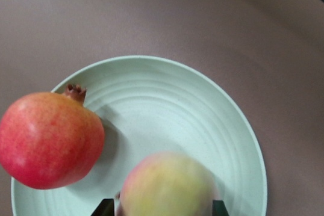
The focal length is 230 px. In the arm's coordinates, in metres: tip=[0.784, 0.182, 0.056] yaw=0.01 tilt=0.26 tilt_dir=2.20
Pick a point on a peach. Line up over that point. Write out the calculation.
Peach: pixel (166, 205)
Where the gripper would land: (164, 210)
Error right in the picture ≈ 0.006 m
Error up in the picture ≈ 0.009 m
Picture right, in the arm's axes = (cos(yaw), sin(yaw)) = (cos(0.01), sin(0.01)) = (1.000, 0.010)
Picture up, in the arm's axes = (-sin(yaw), cos(yaw)) = (-0.010, 1.000)
Move = error right × picture right + error up × picture up = 0.006 × (1.000, 0.010) + 0.009 × (-0.010, 1.000) = (0.006, 0.009) m
Target = tip + move = (0.784, 0.182) + (0.006, 0.009) = (0.790, 0.191) m
Distance to move = √(0.006² + 0.009²) = 0.011 m
Already lined up (within 0.02 m)? 0.011 < 0.02, so yes
